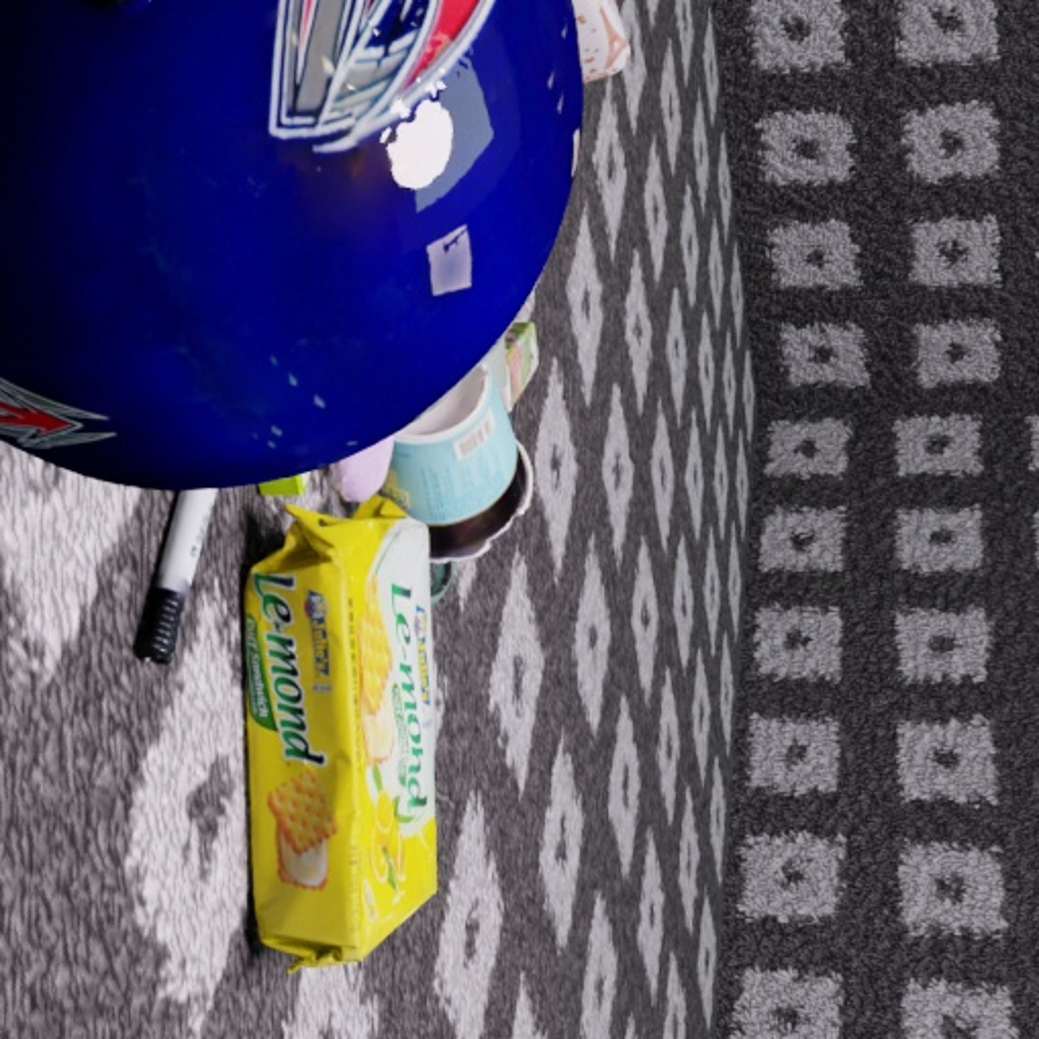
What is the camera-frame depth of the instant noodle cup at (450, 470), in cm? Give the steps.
Opposite edges: (349, 478), (504, 355)
True span across the view ≈ 11.8 cm
Span in the image = √((504 - 349)² + (478 - 355)²) = 198 px
Focal length ≈ 1870 px
Depth = focal length × true span / span in the image = 1870 × 11.8 / 198 = 111.4 cm
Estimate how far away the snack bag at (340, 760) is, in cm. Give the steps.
Opposite edges: (331, 515), (346, 964)
True span across the view ≈ 24.4 cm
Span in the image = √((346 - 331)² + (964 - 515)²) = 449 px
Depth = focal length × true span / span in the image = 1870 × 24.4 / 449 = 101.6 cm
